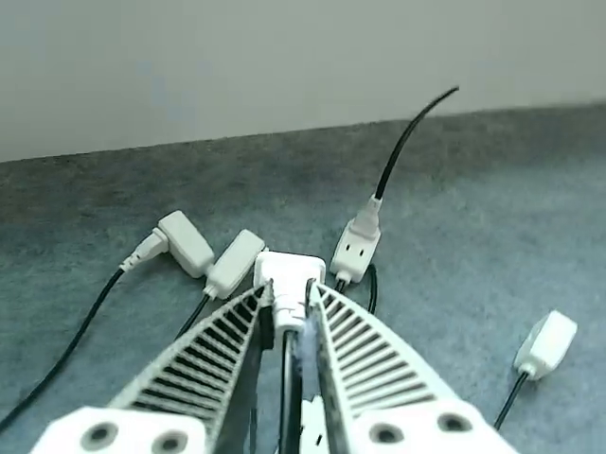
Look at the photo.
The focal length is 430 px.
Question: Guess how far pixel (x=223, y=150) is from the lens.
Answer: 42.4 centimetres

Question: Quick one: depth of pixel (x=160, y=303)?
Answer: 31.9 centimetres

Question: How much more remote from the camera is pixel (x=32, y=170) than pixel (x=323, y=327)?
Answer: 26.6 centimetres

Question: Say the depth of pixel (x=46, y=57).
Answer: 32.6 centimetres

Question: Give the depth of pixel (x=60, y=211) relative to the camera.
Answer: 35.6 centimetres

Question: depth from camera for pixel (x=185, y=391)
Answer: 8.7 centimetres

